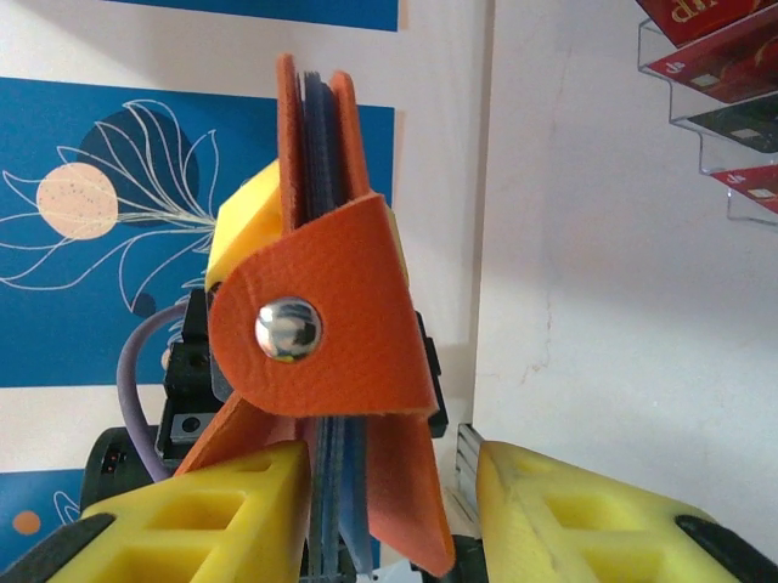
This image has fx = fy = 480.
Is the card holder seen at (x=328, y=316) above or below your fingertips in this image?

The card holder seen at (x=328, y=316) appears above the fingertips in the image.

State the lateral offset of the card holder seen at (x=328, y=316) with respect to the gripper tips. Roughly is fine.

That's 1 centimeter left.

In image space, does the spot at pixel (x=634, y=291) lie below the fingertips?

No.

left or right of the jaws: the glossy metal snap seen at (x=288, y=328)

Left, that's it.

